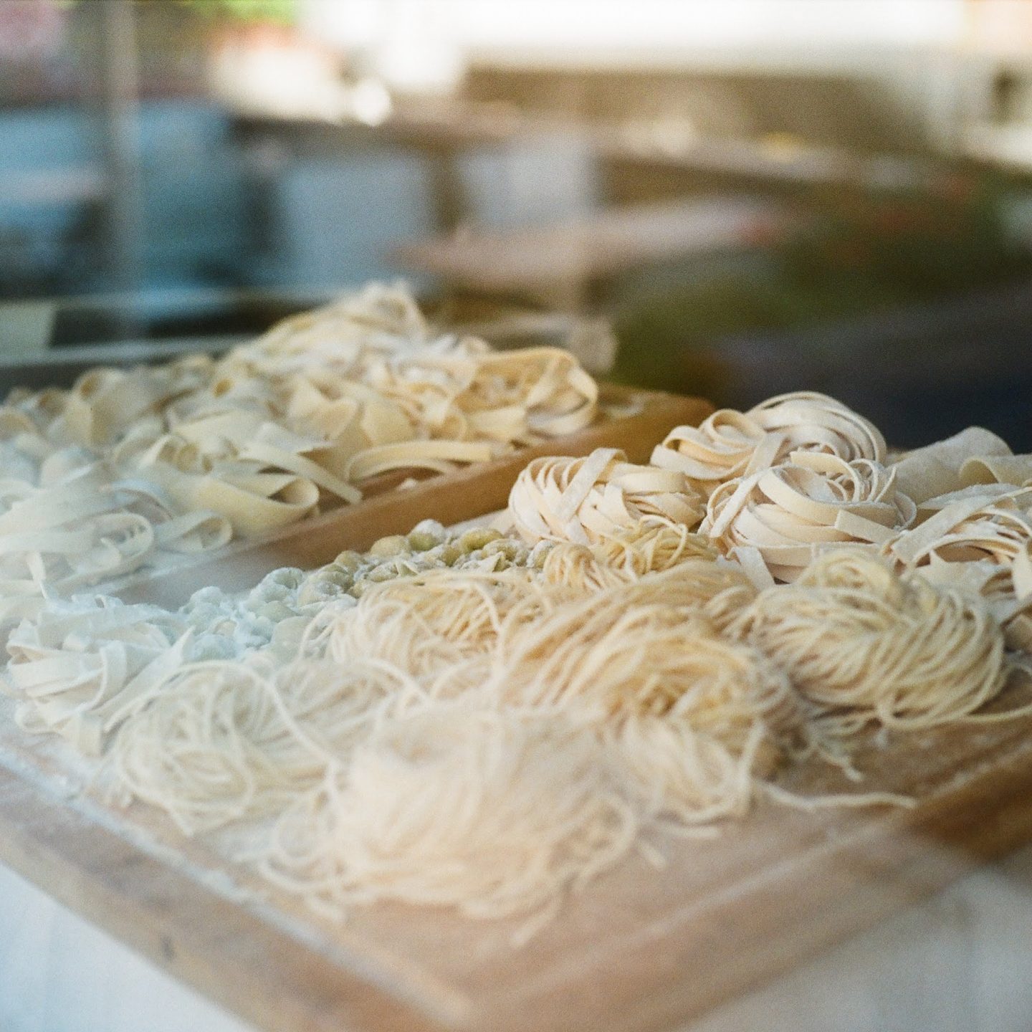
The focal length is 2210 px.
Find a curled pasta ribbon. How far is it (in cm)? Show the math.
Pixel: (878, 644)
Opposite edges: (742, 611), (1006, 675)
Size in pixels = sqrt((1006 - 742)**2 + (675 - 611)**2) = 272 px
Physical size ~ 9.3 cm
Depth = focal length * physical size / size in pixels = 2210 * 9.3 / 272 = 75.6 cm
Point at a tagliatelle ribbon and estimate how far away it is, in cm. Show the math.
Pixel: (767, 438)
Opposite edges: (653, 455), (872, 424)
Size in pixels = sqrt((872 - 653)**2 + (455 - 424)**2) = 221 px
Physical size ~ 9.2 cm
Depth = focal length * physical size / size in pixels = 2210 * 9.2 / 221 = 92.0 cm
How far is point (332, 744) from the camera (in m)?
0.739
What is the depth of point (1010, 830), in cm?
73.2
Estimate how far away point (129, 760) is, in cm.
75.1
